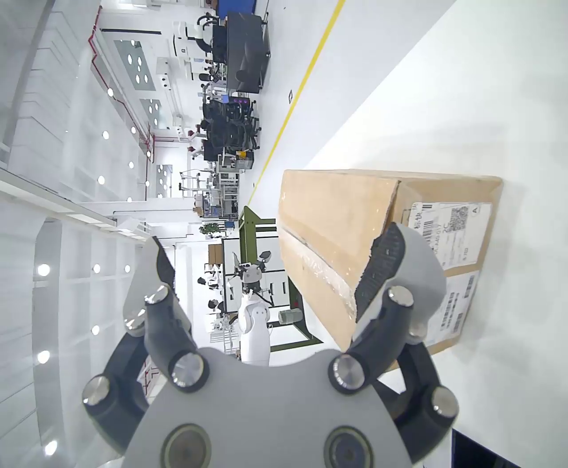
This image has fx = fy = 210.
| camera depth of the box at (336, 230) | 270 mm |
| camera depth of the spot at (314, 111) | 1843 mm |
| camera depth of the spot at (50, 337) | 3486 mm |
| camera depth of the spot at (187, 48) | 3421 mm |
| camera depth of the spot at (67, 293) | 3974 mm |
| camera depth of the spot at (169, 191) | 6817 mm |
